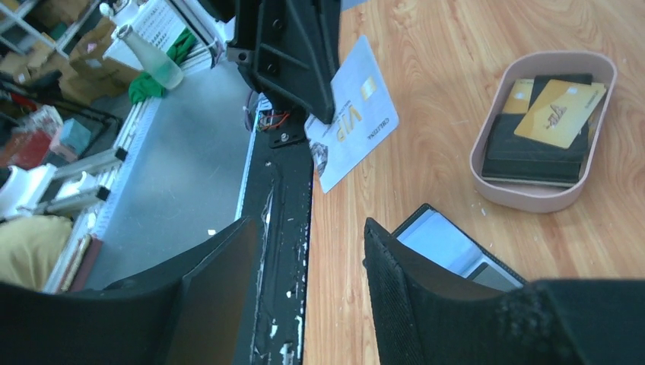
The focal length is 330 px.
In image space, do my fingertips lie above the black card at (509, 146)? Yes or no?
No.

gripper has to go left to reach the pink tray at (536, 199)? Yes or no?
No.

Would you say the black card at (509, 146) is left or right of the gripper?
Right, that's it.

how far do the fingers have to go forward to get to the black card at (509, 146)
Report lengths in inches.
About 7.1 in.

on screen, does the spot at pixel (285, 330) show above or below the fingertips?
The spot at pixel (285, 330) appears below the fingertips in the photo.

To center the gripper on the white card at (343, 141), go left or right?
From what I can see, right.

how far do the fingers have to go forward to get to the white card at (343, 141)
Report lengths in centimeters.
5.7 cm along the approach axis.

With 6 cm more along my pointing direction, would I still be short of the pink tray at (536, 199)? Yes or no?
Yes.

